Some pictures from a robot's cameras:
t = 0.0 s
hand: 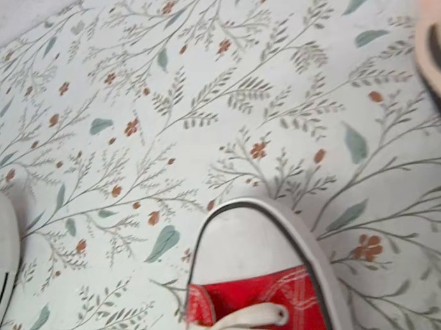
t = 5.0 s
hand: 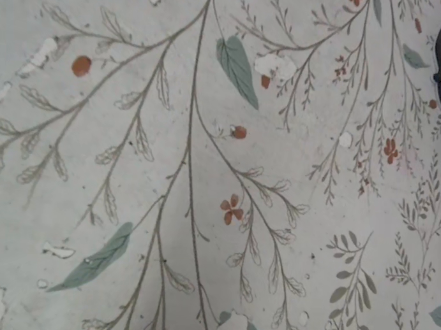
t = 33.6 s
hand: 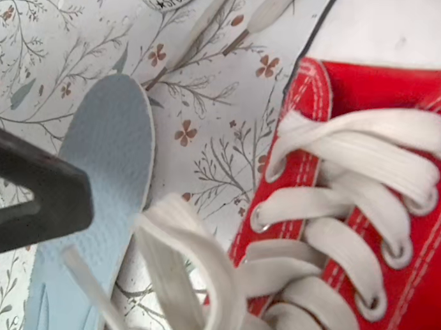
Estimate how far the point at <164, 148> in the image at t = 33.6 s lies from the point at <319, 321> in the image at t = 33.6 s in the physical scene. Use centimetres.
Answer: I get 16.0 centimetres.
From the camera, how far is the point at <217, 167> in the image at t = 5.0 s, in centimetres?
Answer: Its depth is about 18.4 centimetres.
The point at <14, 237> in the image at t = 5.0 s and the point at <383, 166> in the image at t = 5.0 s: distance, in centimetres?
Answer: Estimated: 20.3 centimetres.
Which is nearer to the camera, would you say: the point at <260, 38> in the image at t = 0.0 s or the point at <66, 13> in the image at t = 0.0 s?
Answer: Pretty sure it's the point at <260, 38> in the image at t = 0.0 s.
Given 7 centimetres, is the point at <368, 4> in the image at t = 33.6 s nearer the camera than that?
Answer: no
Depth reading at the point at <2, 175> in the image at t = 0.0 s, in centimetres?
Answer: 48.7 centimetres or so.
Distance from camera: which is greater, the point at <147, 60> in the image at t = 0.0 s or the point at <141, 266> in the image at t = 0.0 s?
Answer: Farther: the point at <147, 60> in the image at t = 0.0 s
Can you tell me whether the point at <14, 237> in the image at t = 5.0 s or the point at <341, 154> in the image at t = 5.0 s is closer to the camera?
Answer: Should be the point at <14, 237> in the image at t = 5.0 s.
